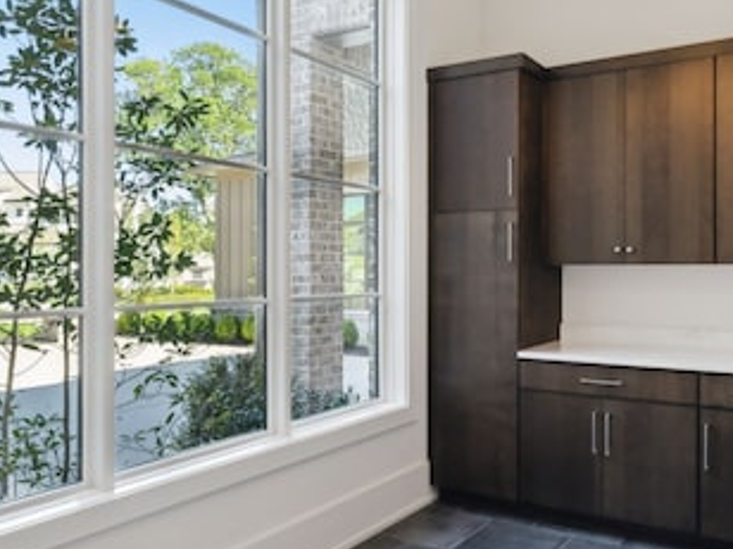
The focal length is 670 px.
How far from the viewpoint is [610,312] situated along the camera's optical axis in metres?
3.76

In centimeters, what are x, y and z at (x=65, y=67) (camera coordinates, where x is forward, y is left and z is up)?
(230, 92, 65)

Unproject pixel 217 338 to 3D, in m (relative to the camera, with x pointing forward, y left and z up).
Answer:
(2.75, 0.56, -0.25)

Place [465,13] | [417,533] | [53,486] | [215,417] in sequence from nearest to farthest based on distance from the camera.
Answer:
[53,486] → [215,417] → [417,533] → [465,13]

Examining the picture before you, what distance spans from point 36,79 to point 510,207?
2.16 m

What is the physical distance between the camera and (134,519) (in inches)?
92.9

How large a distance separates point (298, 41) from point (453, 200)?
1.16 metres

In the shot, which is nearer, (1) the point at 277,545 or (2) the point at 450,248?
(1) the point at 277,545

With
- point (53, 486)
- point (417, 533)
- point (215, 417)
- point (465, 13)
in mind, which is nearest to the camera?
point (53, 486)

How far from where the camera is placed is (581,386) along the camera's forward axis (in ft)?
10.6

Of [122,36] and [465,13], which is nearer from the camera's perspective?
[122,36]

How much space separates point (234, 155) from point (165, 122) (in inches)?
12.5

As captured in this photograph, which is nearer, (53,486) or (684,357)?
(53,486)

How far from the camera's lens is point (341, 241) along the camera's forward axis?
3.41 m

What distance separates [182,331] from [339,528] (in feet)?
3.98

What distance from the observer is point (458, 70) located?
11.9 ft

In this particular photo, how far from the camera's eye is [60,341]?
228 cm

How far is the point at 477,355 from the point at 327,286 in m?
0.91

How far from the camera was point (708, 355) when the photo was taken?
3.16 metres

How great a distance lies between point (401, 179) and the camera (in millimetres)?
3619

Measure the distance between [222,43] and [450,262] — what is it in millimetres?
1622

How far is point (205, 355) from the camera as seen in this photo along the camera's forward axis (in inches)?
107

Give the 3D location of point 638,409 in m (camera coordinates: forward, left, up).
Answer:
(3.03, -1.30, -0.65)
